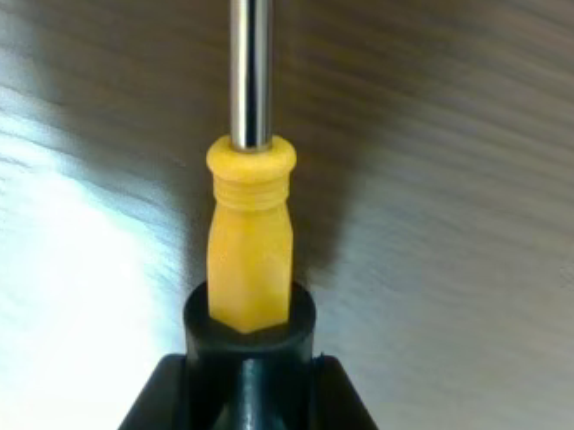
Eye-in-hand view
1. Give me the range from the camera to the point at 463,384.
About 0.129 m.
2. camera to the point at 378,326 distance pls
About 0.116 m.
3. Distance of the point at 234,191 relative to the point at 378,326?
About 0.056 m.
4. Based on this photo, what's the distance between the point at 94,167 and the point at 463,384?
About 0.092 m.
5. Please report the distance between the lens and the point at 196,85.
About 0.083 m.
6. Along the viewing direction, how far away is the point at 234,191?
About 0.073 m.
7. depth of the point at 94,167
About 0.090 m.
8. I need to know if the point at 150,96 is closer than 0.05 m to the camera. (yes/no)
No.
